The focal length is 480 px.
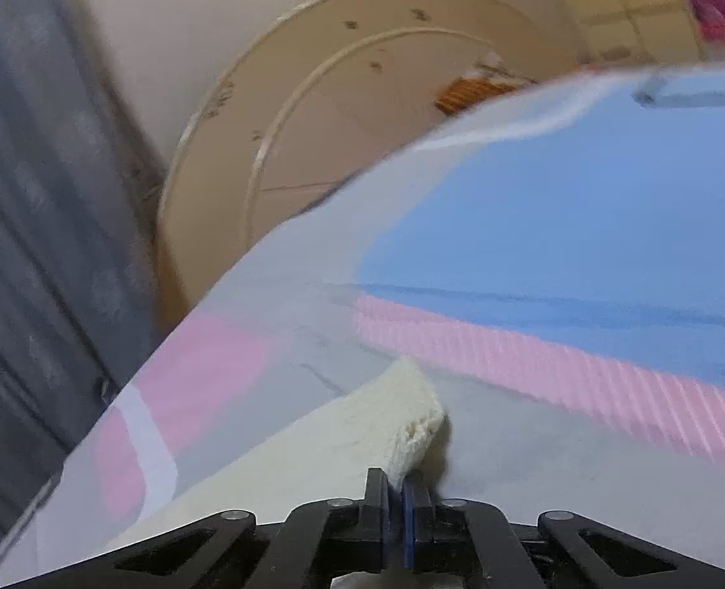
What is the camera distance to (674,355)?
12.7 centimetres

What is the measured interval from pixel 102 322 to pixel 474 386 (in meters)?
1.051

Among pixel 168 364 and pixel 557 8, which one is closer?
pixel 168 364

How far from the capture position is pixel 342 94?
4.201 feet

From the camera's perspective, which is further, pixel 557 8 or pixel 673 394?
pixel 557 8

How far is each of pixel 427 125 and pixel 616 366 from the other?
141.2 cm

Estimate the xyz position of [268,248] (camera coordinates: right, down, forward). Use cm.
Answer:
(-7.9, -4.0, 39.7)

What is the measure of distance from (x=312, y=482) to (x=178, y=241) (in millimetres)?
1085

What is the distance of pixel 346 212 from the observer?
1.173 ft

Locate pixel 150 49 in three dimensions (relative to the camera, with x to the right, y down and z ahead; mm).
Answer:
(-543, -646, 1034)

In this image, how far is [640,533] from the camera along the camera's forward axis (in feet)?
0.310

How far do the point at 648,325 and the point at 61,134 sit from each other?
112.3 cm

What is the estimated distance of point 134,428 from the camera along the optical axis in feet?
1.009

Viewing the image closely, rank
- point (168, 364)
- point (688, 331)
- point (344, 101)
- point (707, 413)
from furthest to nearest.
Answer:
point (344, 101) > point (168, 364) > point (688, 331) > point (707, 413)

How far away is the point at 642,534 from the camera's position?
0.308 feet

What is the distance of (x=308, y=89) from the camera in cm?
123.5

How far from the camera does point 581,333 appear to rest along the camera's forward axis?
156mm
